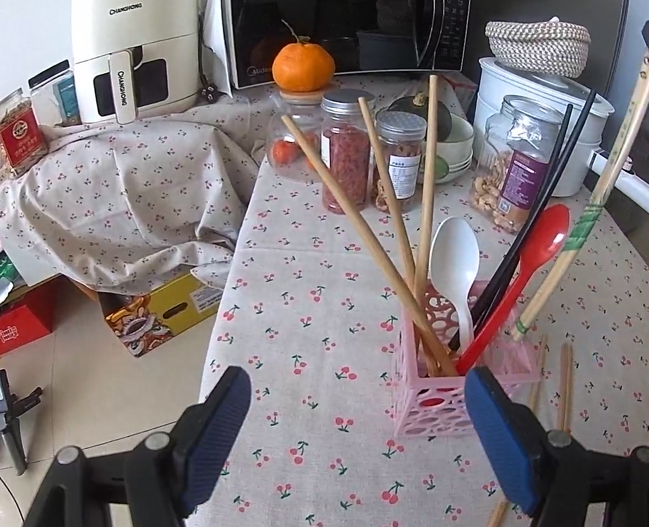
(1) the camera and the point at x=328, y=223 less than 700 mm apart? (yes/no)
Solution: yes
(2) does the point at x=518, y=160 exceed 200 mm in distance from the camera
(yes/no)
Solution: yes
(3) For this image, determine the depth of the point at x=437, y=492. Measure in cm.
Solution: About 19.0 cm from the camera.
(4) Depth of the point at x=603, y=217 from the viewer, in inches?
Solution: It's 16.6 in away.
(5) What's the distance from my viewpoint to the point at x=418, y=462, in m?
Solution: Approximately 0.209 m.
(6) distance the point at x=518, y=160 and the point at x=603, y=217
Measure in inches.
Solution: Close to 10.2 in.
